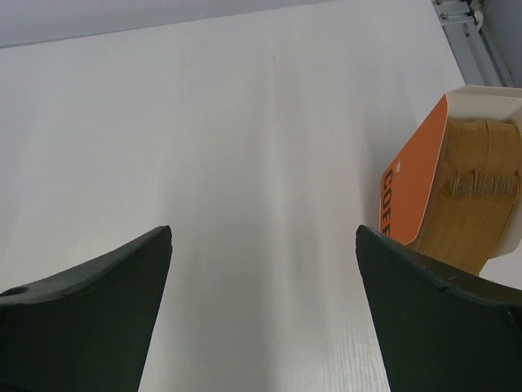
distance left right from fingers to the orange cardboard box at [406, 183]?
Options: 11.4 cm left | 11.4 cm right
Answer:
11.4 cm right
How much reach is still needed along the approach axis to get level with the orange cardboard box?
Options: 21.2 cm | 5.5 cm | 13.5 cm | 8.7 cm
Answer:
8.7 cm
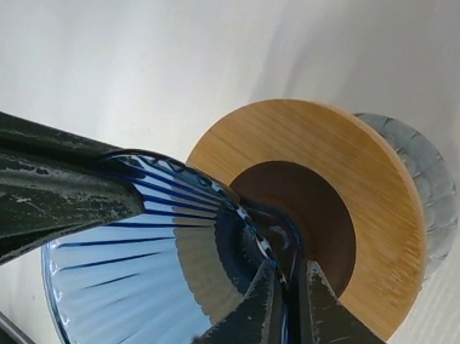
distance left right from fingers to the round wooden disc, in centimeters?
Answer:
1.1 cm right
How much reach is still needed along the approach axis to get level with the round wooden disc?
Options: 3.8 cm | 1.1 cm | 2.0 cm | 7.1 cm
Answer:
7.1 cm
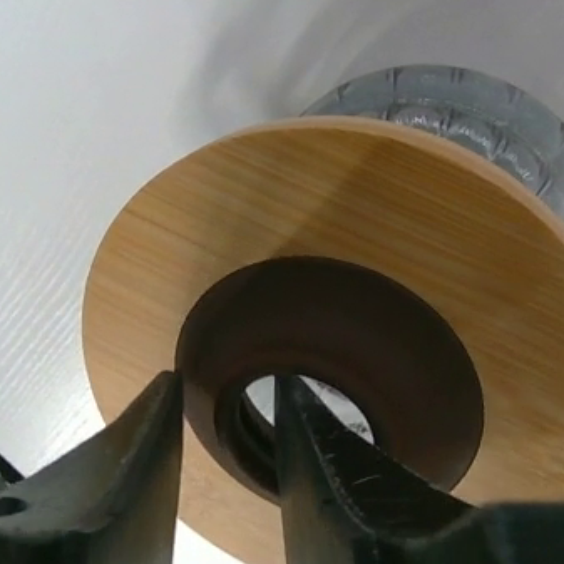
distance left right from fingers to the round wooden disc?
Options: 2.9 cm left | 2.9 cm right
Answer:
2.9 cm right
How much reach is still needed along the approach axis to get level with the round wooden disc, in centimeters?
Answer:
1.0 cm
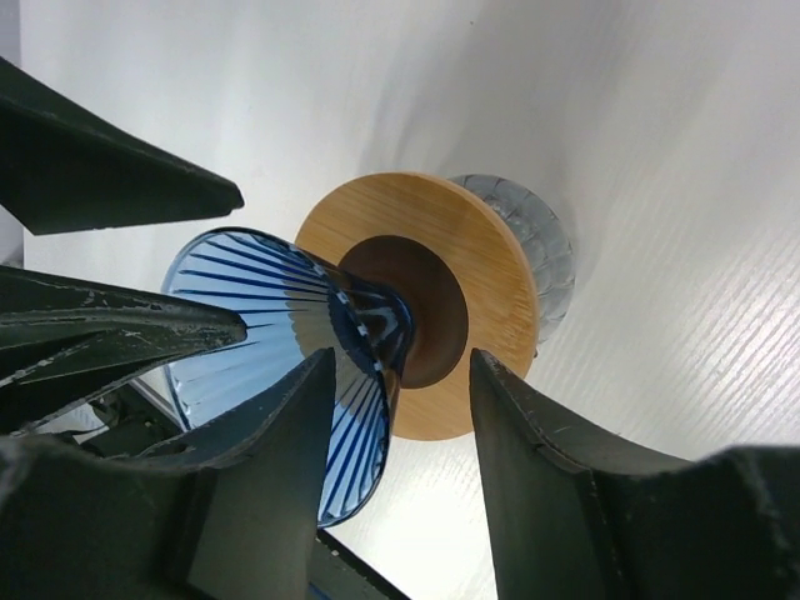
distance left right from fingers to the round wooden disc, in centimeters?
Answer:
1.0 cm right
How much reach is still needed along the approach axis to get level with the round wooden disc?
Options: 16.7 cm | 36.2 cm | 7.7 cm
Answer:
7.7 cm
